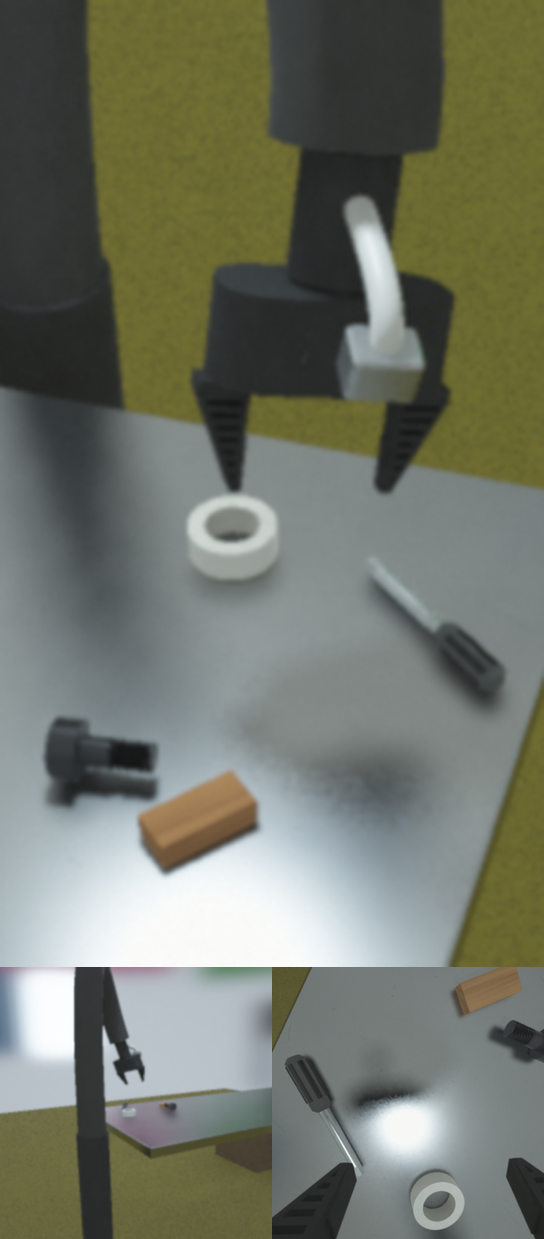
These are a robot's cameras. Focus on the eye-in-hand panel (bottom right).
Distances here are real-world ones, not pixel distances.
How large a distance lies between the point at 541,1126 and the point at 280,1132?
25.2 cm

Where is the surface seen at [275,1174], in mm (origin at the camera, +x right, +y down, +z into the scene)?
(-115, 62, 203)

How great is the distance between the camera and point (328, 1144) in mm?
204

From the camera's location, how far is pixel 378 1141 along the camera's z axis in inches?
8.24

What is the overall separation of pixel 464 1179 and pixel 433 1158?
0.043 meters

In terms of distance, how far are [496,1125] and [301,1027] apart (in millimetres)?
197

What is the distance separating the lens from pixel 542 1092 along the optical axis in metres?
0.222

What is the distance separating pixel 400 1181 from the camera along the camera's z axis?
220 mm

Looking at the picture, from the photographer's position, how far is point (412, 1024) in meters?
0.194

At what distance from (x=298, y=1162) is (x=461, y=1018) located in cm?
19.4

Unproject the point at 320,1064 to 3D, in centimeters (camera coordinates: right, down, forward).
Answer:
(-7.2, -3.2, 19.1)

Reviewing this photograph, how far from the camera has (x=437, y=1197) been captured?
8.98 inches

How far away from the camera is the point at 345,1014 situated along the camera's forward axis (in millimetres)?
186

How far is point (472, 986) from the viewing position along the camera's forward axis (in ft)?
0.596

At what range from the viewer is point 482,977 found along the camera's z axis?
7.14 inches

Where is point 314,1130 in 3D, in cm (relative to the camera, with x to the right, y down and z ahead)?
(-8.1, 2.4, 20.0)
